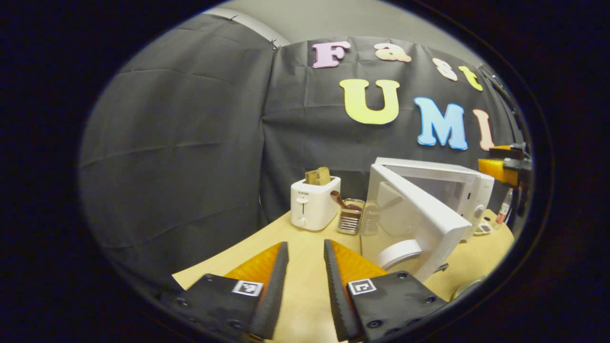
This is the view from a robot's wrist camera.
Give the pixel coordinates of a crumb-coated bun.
can't see any crumb-coated bun
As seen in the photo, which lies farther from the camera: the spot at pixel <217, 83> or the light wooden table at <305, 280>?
the spot at pixel <217, 83>
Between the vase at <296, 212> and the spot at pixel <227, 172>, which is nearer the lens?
not in view
